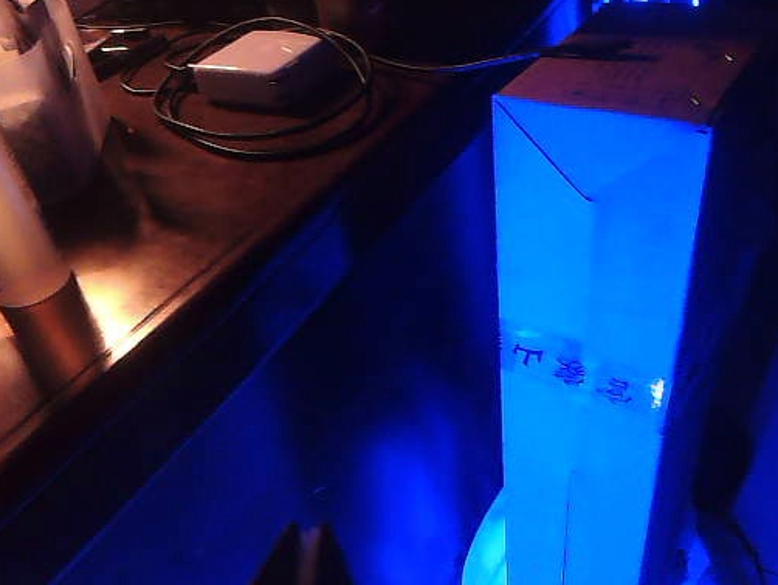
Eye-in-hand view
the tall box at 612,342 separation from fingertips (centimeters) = 37.0
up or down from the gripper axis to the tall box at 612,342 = down
